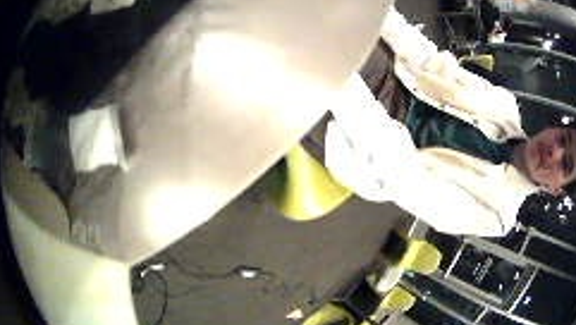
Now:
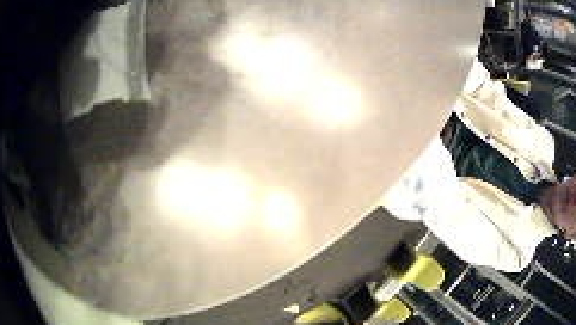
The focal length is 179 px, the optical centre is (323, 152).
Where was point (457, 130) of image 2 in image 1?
[411, 105]
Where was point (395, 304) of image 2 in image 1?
[398, 293]
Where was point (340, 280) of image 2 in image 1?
[338, 279]
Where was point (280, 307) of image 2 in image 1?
[282, 314]
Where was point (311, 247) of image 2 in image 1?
[221, 199]
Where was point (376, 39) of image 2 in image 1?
[241, 13]
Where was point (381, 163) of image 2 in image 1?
[273, 115]
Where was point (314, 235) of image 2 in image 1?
[219, 186]
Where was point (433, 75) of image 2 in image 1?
[322, 34]
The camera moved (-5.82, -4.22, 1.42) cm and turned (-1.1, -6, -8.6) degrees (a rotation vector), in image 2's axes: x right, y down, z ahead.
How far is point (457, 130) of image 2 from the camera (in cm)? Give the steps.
Same point in image 1: (411, 105)
Lens distortion: too large to triangulate
Depth by eye: about 44.6 cm
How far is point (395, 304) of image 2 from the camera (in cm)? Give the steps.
Same point in image 1: (398, 293)
Lens distortion: too large to triangulate
Depth by eye: about 203.6 cm
